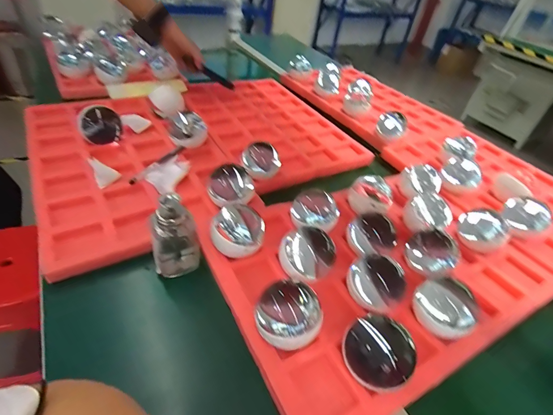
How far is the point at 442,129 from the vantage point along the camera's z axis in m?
0.906

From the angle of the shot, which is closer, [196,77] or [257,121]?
[257,121]

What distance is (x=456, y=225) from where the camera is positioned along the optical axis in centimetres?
57.3

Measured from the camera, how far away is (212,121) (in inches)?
32.20

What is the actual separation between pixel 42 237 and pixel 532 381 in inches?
30.61

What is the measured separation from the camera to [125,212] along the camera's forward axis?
504mm

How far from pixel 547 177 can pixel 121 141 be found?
3.204ft

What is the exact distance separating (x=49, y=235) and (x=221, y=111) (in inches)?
21.32

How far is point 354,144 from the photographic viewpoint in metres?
0.791

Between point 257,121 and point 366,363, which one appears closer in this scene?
point 366,363

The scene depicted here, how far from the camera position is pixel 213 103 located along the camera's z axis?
87.9 centimetres

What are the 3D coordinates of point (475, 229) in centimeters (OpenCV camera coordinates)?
(33.2, 3.7, 53.1)

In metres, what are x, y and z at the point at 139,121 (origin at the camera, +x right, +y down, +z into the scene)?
(-0.317, -0.200, 0.738)

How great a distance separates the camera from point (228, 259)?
0.456 metres

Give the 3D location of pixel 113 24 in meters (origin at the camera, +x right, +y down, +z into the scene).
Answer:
(-0.509, -0.571, 0.993)

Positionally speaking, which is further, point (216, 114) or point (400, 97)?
point (400, 97)

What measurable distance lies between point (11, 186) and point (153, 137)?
757 millimetres

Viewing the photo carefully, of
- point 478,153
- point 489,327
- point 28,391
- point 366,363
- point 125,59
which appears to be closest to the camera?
point 28,391

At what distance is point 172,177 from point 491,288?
22.26 inches

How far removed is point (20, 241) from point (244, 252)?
0.705 m

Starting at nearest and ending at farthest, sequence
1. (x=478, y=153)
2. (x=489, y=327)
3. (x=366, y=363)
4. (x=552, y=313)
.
(x=366, y=363) < (x=489, y=327) < (x=552, y=313) < (x=478, y=153)

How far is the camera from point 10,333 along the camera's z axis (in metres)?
0.761

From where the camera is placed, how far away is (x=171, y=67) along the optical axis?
0.926m
